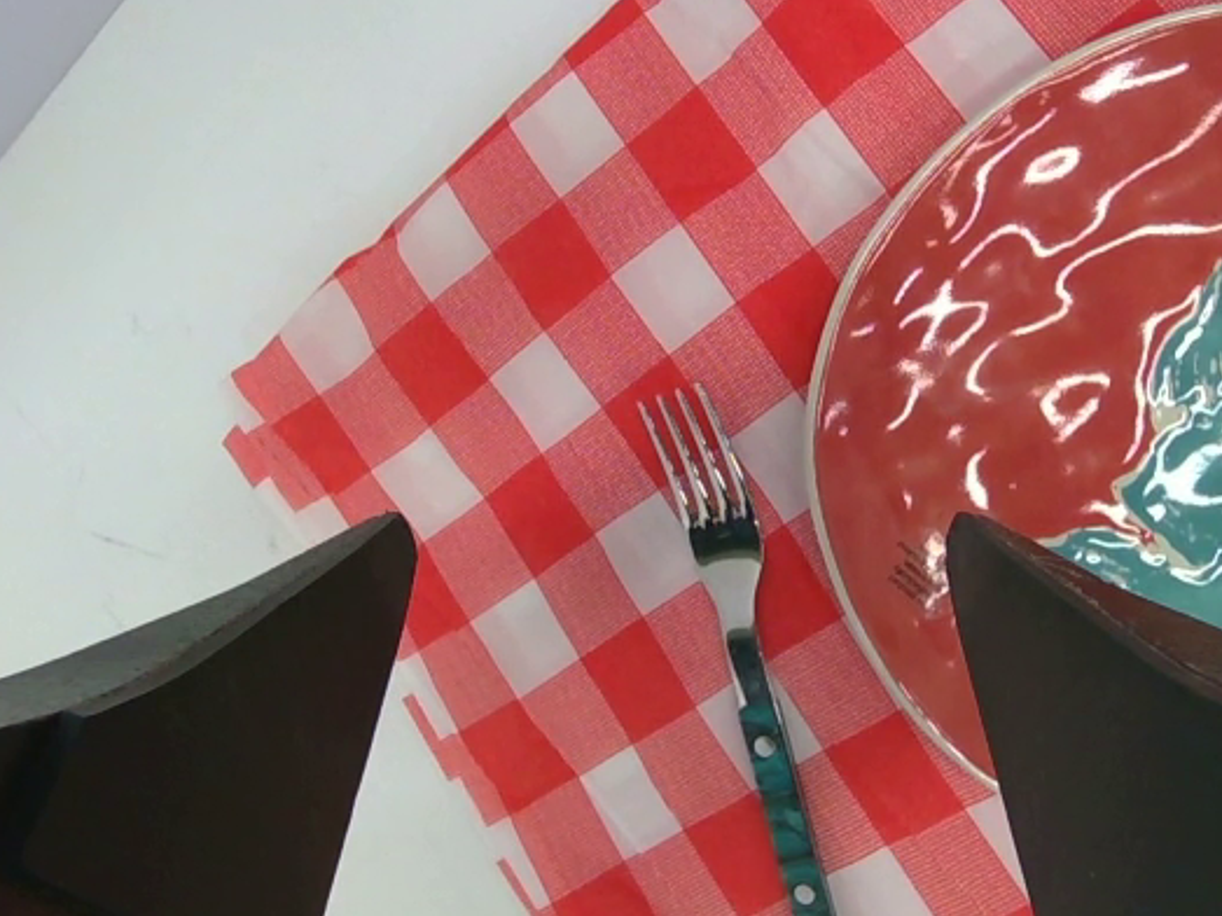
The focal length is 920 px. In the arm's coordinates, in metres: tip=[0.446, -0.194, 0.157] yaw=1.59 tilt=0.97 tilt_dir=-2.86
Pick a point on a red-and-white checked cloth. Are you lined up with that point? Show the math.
Red-and-white checked cloth: at (650, 230)
Where the gripper would land if lowered vertically: (828, 503)
Error right in the picture ≈ -0.059 m
Error up in the picture ≈ 0.085 m
Picture right, in the arm's axes = (cos(yaw), sin(yaw)) = (cos(1.59), sin(1.59)) = (-0.019, 1.000)
Picture up, in the arm's axes = (-sin(yaw), cos(yaw)) = (-1.000, -0.019)
Move = error right × picture right + error up × picture up = -0.059 × (-0.019, 1.000) + 0.085 × (-1.000, -0.019) = (-0.084, -0.061) m
Target = tip + move = (0.446, -0.194) + (-0.084, -0.061) = (0.362, -0.255) m
Distance to move = √((-0.084)² + (-0.061)²) = 0.104 m
Lined up (within 0.02 m)? 0.104 ≥ 0.02, so no
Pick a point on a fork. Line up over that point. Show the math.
Fork: at (713, 503)
Where the gripper would land if lowered vertically: (828, 503)
Error right in the picture ≈ -0.040 m
Error up in the picture ≈ -0.001 m
Picture right, in the arm's axes = (cos(yaw), sin(yaw)) = (cos(1.59), sin(1.59)) = (-0.019, 1.000)
Picture up, in the arm's axes = (-sin(yaw), cos(yaw)) = (-1.000, -0.019)
Move = error right × picture right + error up × picture up = -0.040 × (-0.019, 1.000) + (-0.001) × (-1.000, -0.019) = (0.002, -0.040) m
Target = tip + move = (0.446, -0.194) + (0.002, -0.040) = (0.448, -0.234) m
Distance to move = √(0.002² + (-0.040)²) = 0.040 m
Already lined up (within 0.02 m)? 0.040 ≥ 0.02, so no
